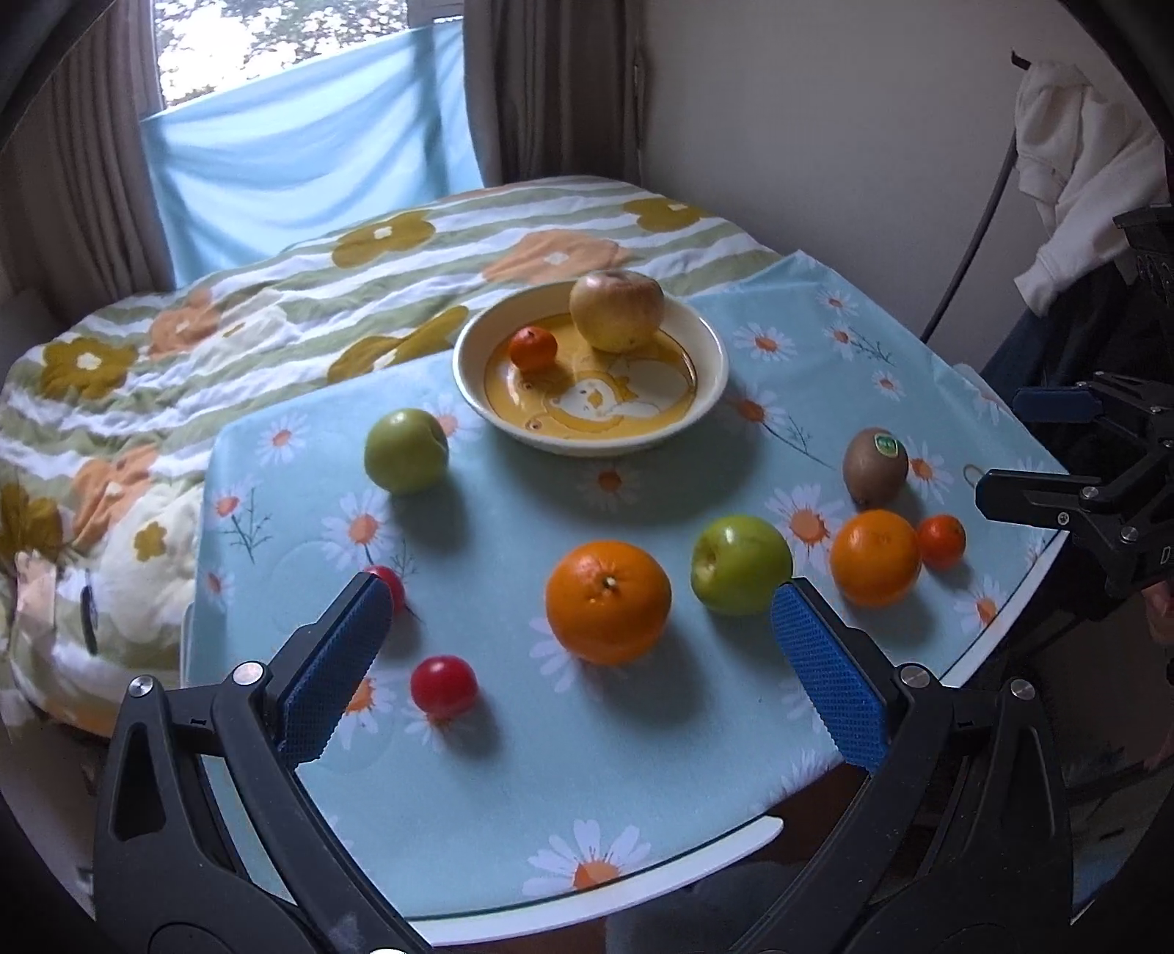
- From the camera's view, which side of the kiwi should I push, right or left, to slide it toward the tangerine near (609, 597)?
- right
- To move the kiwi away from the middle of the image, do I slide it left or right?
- right
